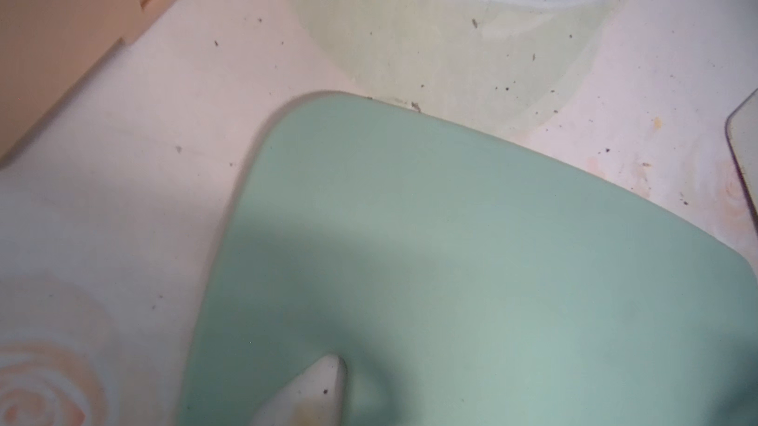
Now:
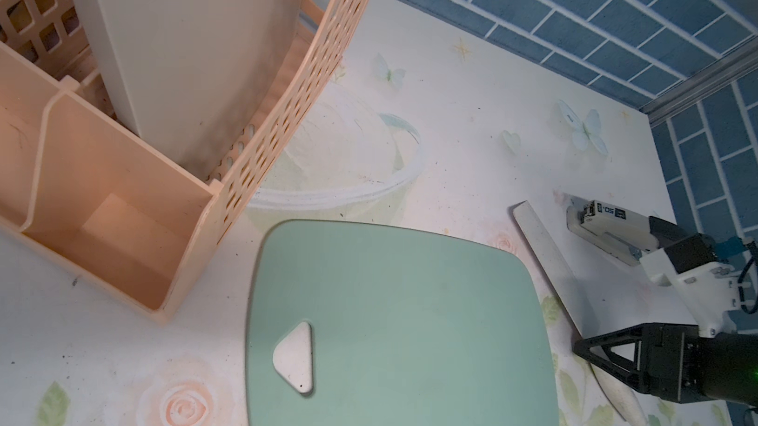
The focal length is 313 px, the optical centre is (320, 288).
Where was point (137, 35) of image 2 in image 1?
out of view
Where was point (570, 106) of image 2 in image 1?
out of view
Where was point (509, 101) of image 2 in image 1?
out of view
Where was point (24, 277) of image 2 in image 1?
out of view
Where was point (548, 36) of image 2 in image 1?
out of view
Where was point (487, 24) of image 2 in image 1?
out of view
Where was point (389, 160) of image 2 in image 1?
out of view
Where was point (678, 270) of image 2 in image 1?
out of view
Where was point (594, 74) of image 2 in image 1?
out of view
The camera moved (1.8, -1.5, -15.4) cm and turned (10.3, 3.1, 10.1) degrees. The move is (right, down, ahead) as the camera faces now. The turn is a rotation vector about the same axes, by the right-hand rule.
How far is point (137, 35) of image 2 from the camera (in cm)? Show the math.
In image 1: out of view, so can't triangulate
Depth by eye ≈ 12.5 cm
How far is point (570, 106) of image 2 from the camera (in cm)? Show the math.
In image 1: out of view, so can't triangulate
Depth by eye ≈ 50.0 cm
